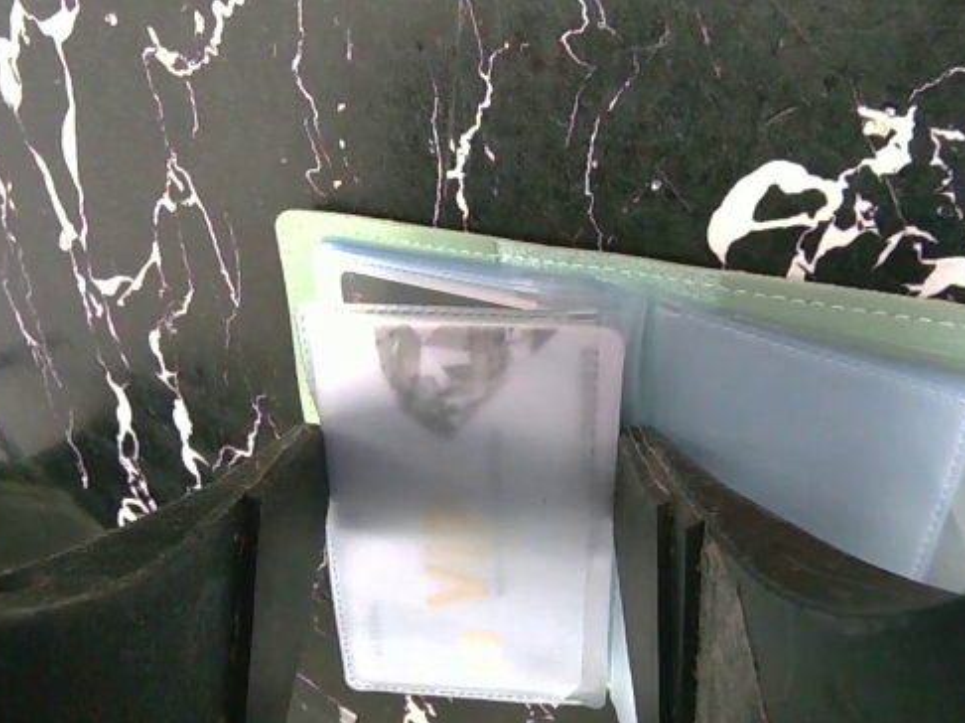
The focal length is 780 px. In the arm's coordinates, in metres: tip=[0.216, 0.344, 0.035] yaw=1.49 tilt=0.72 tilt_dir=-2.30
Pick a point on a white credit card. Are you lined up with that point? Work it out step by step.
White credit card: pixel (471, 420)
Where the gripper would land if it went straight down: (473, 440)
Offset right in the picture ≈ 0.005 m
Offset up in the picture ≈ 0.010 m
Picture right, in the arm's axes = (cos(yaw), sin(yaw)) = (cos(1.49), sin(1.49)) = (0.081, 0.997)
Picture up, in the arm's axes = (-sin(yaw), cos(yaw)) = (-0.997, 0.081)
Move = offset right * picture right + offset up * picture up = 0.005 * (0.081, 0.997) + 0.010 * (-0.997, 0.081) = (-0.010, 0.006) m
Goal = tip + move = (0.216, 0.344) + (-0.010, 0.006) = (0.206, 0.350) m
Length of the move = sqrt((-0.010)^2 + 0.006^2) = 0.012 m
Lined up (within 0.02 m)? 0.012 < 0.02, so yes
